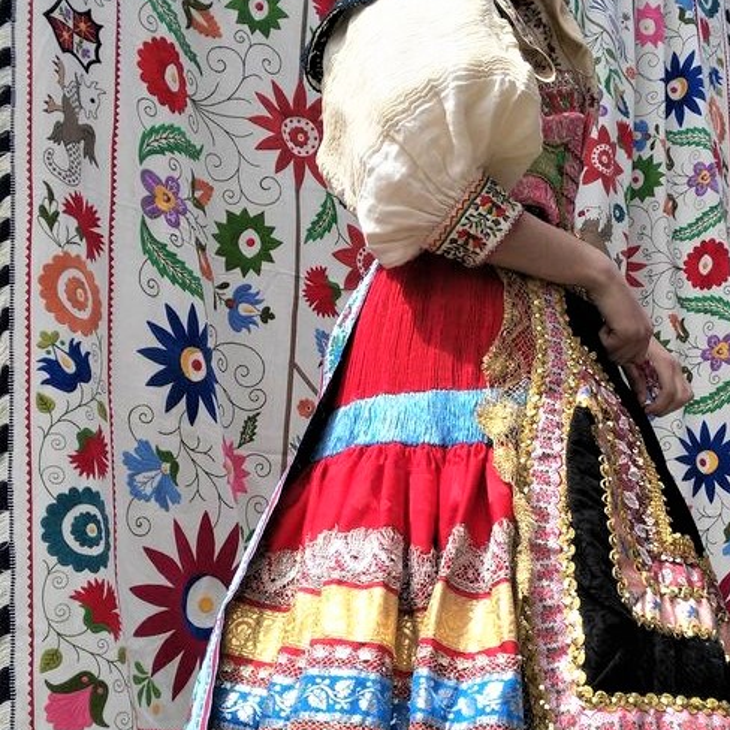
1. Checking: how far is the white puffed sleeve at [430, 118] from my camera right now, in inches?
92.2 in
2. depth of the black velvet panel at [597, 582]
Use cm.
237.4 cm
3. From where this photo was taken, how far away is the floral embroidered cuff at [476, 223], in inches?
96.0 in
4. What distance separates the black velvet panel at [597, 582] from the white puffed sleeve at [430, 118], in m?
0.636 m
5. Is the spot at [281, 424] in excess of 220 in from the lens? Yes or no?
no
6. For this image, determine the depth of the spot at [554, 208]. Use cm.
267.6 cm
